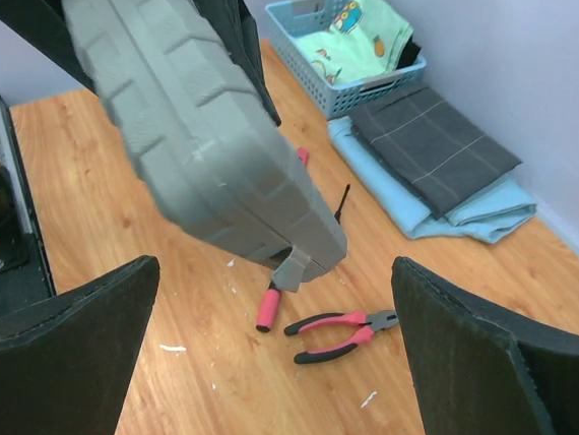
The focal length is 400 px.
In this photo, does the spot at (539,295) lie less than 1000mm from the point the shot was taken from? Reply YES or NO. YES
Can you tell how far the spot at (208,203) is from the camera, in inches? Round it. 5in
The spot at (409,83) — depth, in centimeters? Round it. 72cm
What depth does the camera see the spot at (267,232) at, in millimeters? 151mm
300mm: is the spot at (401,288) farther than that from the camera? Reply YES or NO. NO
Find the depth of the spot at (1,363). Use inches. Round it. 3in
